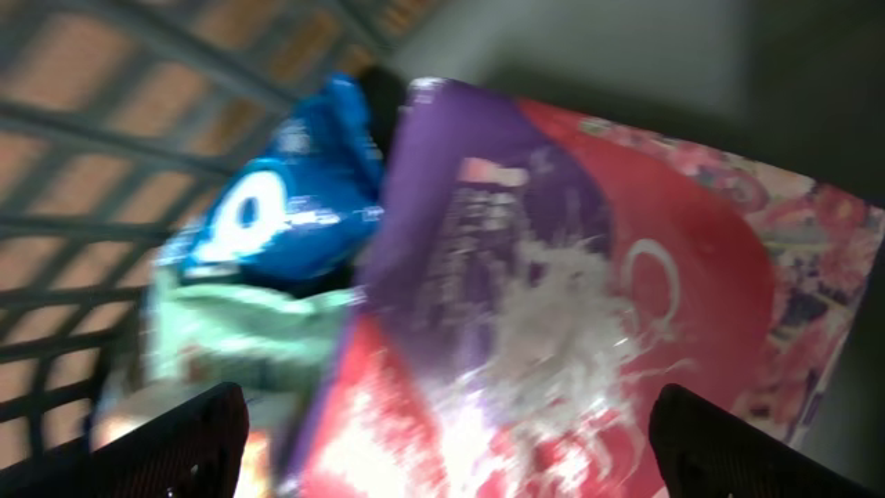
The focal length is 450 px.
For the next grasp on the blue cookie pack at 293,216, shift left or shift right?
Left, as far as I can tell.

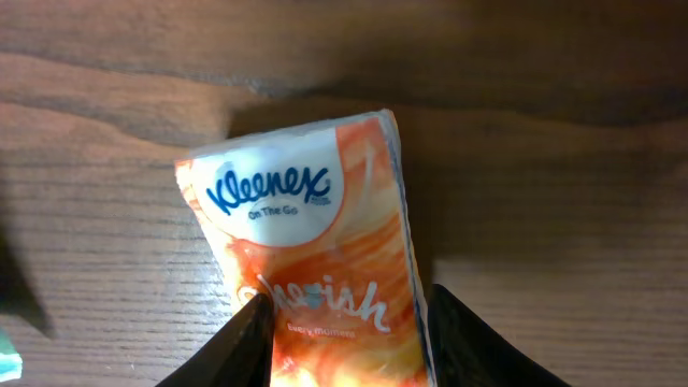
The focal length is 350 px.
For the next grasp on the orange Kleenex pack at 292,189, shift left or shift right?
Left, as far as I can tell.

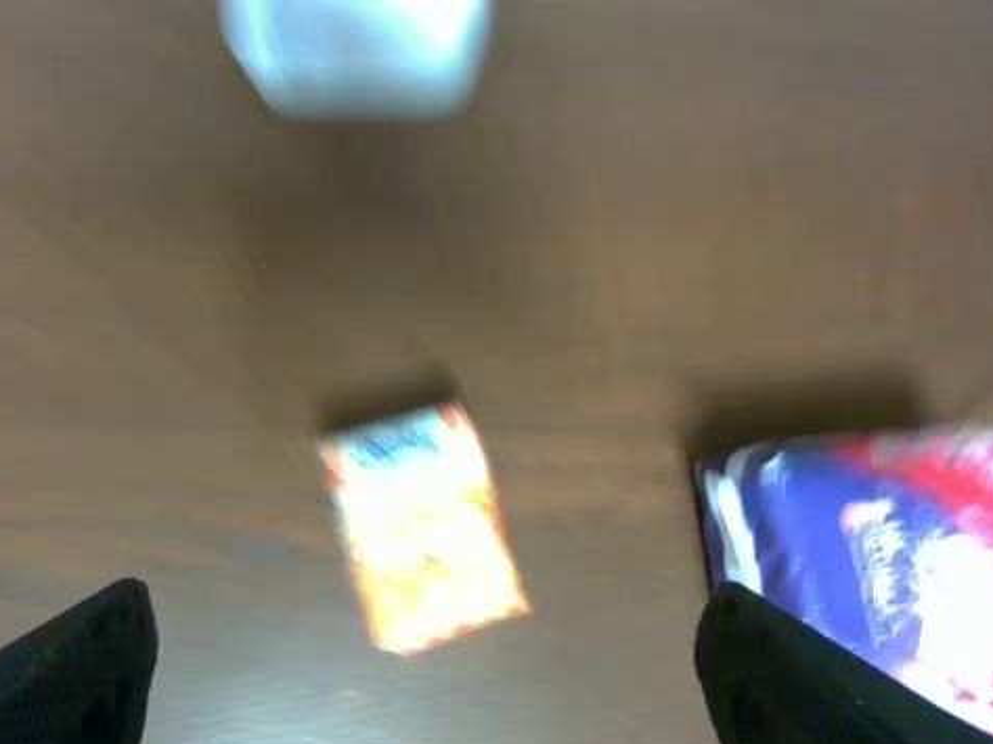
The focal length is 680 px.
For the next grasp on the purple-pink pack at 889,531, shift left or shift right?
Right, as far as I can tell.

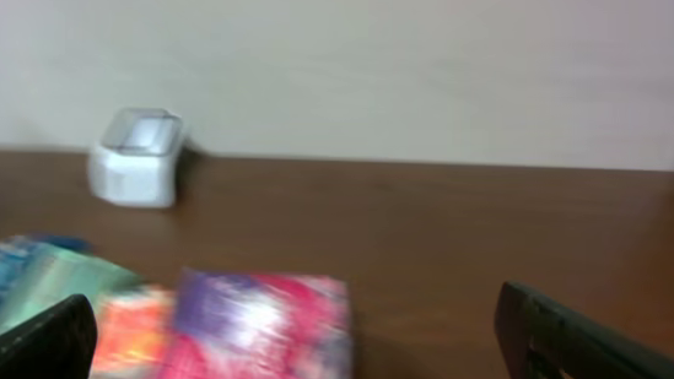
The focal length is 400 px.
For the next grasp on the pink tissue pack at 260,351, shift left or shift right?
Left, as far as I can tell.

